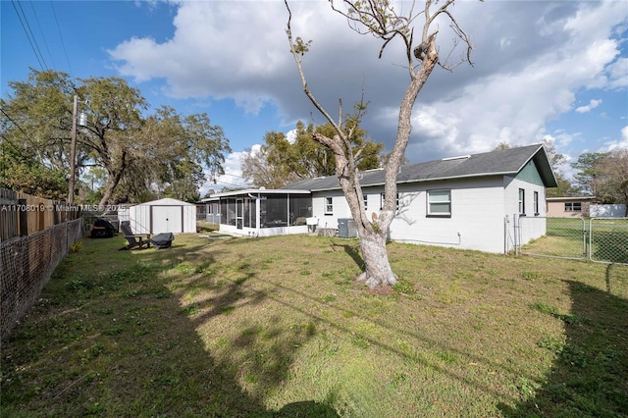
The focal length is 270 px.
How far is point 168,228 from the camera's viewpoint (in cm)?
1944

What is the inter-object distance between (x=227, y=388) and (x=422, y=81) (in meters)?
6.14

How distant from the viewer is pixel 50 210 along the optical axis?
8000 mm

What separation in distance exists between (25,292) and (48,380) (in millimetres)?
2552

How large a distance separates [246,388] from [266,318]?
5.24ft

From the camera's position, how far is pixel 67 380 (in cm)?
278

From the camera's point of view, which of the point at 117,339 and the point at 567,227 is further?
the point at 567,227

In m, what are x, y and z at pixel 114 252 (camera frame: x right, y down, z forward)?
(-7.48, 1.63, 10.21)

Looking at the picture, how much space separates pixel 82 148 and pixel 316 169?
2089 cm

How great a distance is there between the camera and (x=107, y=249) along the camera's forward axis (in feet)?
36.0

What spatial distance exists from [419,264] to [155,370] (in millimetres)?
6679

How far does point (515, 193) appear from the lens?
992cm

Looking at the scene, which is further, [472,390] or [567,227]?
[567,227]

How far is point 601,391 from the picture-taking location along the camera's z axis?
98.7 inches

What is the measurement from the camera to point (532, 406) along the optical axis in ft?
7.73

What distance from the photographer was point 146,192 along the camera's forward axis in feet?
95.9

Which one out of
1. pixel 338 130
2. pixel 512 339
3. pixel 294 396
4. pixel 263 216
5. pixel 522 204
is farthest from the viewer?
pixel 263 216

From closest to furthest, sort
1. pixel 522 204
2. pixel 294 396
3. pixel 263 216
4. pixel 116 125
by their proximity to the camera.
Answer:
1. pixel 294 396
2. pixel 522 204
3. pixel 263 216
4. pixel 116 125

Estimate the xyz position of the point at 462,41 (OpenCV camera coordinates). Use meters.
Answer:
(3.43, -3.86, 6.29)

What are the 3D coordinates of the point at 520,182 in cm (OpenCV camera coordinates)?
(798, -104, 1053)

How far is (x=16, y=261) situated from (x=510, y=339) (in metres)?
7.03

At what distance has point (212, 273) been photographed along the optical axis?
712 cm

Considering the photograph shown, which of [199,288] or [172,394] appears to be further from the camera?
[199,288]
